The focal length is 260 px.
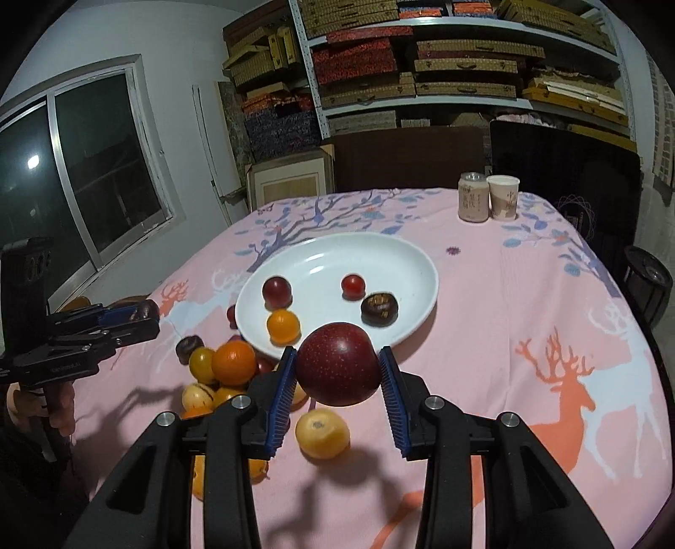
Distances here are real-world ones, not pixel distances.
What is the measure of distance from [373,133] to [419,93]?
34.4 cm

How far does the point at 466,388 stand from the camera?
0.202m

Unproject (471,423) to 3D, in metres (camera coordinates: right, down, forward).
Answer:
(0.043, 0.044, 0.068)

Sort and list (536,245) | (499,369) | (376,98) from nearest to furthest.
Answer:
(499,369)
(536,245)
(376,98)

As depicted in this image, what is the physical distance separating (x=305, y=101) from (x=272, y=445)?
1870 mm

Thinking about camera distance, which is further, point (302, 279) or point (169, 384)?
point (302, 279)

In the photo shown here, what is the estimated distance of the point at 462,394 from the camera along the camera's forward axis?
0.198m

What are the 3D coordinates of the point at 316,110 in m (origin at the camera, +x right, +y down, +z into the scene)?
(-0.133, -1.028, 1.256)

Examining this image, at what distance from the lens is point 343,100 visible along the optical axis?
45.61 inches

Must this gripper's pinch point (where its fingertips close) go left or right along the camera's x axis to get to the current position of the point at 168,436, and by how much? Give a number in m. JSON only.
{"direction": "left", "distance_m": 0.050}

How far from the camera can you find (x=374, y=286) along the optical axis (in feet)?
1.135

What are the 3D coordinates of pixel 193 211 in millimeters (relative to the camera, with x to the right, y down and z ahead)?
(-888, -463, 1355)

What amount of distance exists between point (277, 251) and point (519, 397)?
18.28 inches

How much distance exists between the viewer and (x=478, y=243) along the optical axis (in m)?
0.397

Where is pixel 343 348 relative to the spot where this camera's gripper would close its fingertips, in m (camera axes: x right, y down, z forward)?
(0.001, -0.012, -0.024)

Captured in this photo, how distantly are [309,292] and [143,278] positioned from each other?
4.127 ft

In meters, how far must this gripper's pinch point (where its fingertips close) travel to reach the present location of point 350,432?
0.109

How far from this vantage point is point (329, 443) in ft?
0.548

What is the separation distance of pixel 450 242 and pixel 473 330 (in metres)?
0.210

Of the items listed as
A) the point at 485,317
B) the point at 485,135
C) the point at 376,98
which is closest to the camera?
the point at 485,317

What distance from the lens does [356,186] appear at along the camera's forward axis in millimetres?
1395

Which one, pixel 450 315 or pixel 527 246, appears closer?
pixel 450 315

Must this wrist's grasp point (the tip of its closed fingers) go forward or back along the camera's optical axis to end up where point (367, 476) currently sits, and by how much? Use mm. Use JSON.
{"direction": "forward", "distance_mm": 30}

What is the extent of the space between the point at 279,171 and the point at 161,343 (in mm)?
1411

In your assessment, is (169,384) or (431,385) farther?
(169,384)

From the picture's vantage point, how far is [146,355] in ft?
1.029

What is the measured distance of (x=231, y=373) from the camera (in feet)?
0.702
